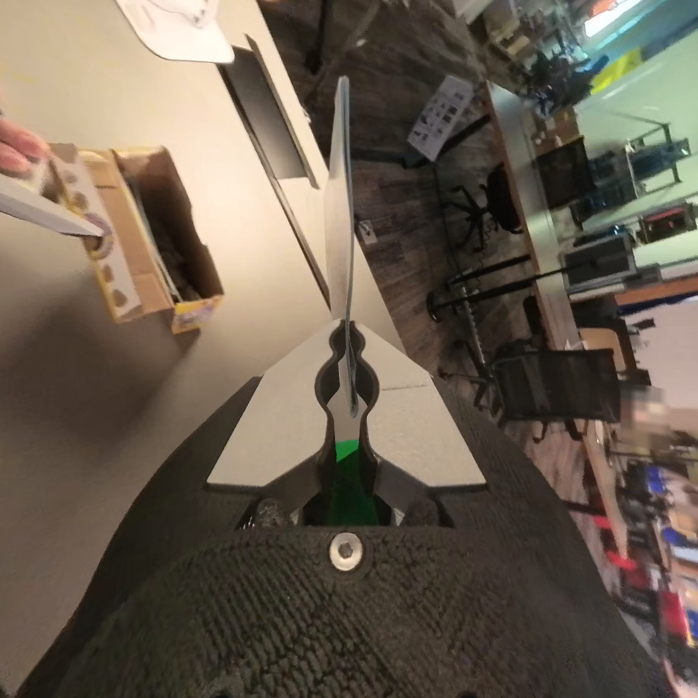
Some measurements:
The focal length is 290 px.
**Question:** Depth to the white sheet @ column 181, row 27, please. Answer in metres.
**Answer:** Roughly 0.49 meters.

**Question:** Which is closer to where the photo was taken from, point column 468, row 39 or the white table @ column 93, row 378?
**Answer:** The white table @ column 93, row 378.

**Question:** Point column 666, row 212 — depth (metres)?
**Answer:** Roughly 4.40 meters.

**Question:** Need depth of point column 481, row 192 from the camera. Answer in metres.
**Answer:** Roughly 3.41 meters.

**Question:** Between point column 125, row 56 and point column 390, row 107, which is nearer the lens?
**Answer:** Point column 125, row 56.

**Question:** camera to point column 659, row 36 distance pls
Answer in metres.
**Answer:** Roughly 3.91 meters.

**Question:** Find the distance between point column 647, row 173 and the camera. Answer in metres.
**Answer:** Roughly 4.39 meters.

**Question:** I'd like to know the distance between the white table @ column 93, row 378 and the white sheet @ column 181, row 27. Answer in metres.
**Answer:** Roughly 0.59 meters.

